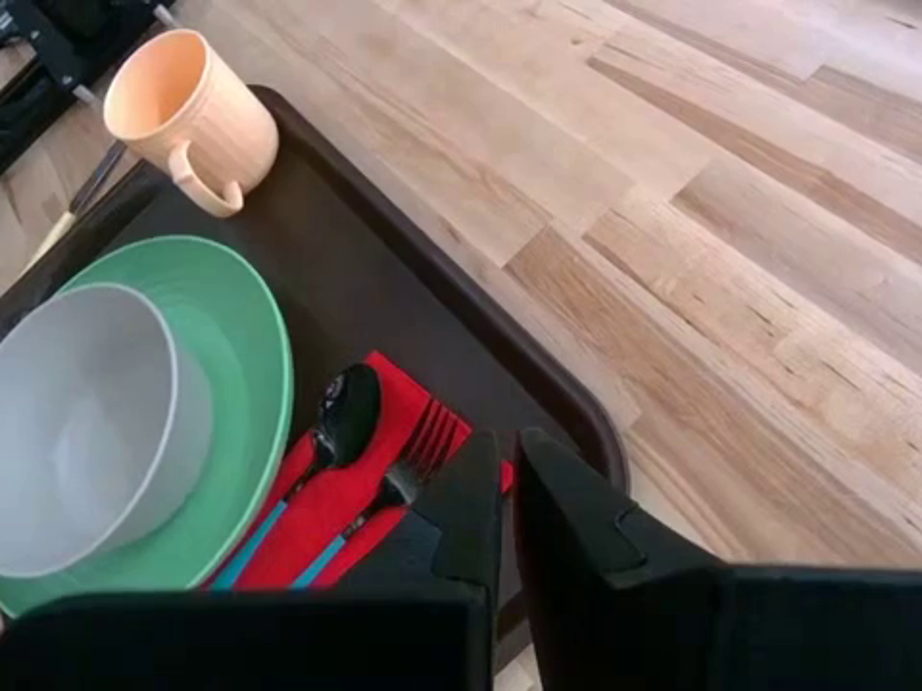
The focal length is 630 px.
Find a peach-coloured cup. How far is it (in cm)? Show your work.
Pixel: (189, 116)
Opposite edges: (158, 164), (234, 73)
Span in pixels = sqrt((234 - 158)**2 + (164 - 73)**2) = 119 px
Real span ~ 7.8 cm
Distance = focal length * real span / span in pixels = 630 * 7.8 / 119 = 41.3 cm
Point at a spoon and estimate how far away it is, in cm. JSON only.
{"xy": [342, 430], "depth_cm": 34.1}
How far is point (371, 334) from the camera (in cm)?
38.1
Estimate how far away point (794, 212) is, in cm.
31.7
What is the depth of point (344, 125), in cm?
45.7
